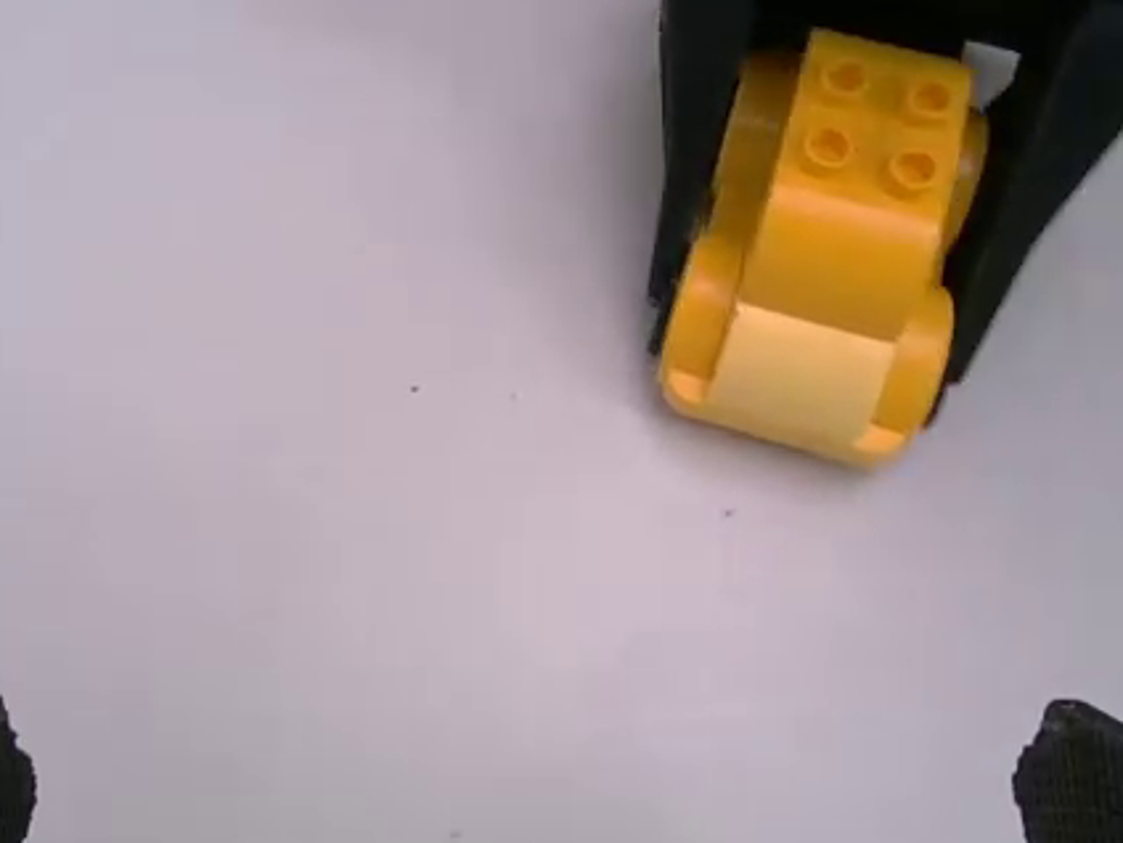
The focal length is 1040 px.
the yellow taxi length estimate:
8.3 centimeters.
